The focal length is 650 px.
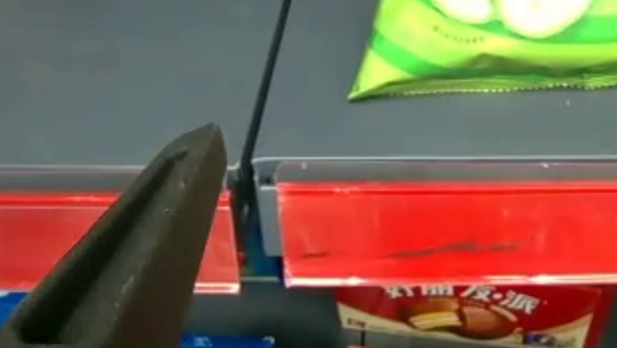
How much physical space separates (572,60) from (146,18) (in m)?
0.187

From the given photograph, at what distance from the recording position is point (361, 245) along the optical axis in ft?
0.757

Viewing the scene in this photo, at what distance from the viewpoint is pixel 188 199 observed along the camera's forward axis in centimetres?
10.8

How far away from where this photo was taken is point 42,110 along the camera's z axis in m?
0.274

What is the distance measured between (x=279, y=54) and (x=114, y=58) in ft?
0.227

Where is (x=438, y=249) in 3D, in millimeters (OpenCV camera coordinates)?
(47, 27, 227)

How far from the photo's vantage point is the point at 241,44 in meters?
0.284

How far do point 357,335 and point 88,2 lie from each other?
0.397 meters

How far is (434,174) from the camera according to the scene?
8.86 inches

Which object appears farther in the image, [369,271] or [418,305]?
[418,305]

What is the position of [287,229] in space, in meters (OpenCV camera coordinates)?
(-0.006, 0.019, 0.233)

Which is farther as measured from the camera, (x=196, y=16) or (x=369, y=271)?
(x=196, y=16)

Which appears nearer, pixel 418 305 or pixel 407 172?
pixel 407 172

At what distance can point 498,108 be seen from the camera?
0.777 ft

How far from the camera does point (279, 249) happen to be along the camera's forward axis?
0.787 ft

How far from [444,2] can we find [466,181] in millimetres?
63

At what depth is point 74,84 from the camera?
11.09 inches

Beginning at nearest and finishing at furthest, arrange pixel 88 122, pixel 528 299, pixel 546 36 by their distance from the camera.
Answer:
1. pixel 546 36
2. pixel 88 122
3. pixel 528 299

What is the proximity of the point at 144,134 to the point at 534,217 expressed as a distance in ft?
0.480

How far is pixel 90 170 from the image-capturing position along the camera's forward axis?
24.8 centimetres

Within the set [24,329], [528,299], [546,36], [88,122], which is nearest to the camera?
[24,329]

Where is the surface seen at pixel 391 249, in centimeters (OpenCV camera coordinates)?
(3.0, 2.7, 23.0)

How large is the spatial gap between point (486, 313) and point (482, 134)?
0.361m
